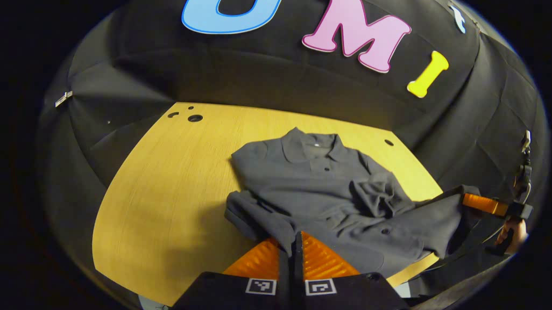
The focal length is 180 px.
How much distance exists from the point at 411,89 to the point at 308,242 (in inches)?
31.58

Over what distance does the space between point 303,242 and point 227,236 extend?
205 millimetres

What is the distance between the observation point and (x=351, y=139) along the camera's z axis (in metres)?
0.616

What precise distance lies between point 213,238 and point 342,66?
659mm

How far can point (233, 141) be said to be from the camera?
1.622 feet

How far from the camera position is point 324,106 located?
0.651 m

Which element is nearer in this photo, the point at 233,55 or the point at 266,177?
the point at 266,177

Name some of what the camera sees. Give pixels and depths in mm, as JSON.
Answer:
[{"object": "worktop", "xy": [163, 187], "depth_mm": 320}, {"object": "garment", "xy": [325, 192], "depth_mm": 328}]

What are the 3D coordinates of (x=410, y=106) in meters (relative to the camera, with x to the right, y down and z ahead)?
(0.626, -0.271, 0.598)

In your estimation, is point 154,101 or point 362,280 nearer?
point 362,280

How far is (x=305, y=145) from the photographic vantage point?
497mm

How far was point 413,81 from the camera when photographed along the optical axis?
1.608 feet

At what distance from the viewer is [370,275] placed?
61mm

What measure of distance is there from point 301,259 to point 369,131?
77.4 cm

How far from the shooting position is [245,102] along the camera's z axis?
633mm

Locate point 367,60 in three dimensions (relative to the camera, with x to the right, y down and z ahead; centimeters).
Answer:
(30.9, -37.9, 45.4)

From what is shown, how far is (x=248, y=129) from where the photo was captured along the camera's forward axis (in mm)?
553
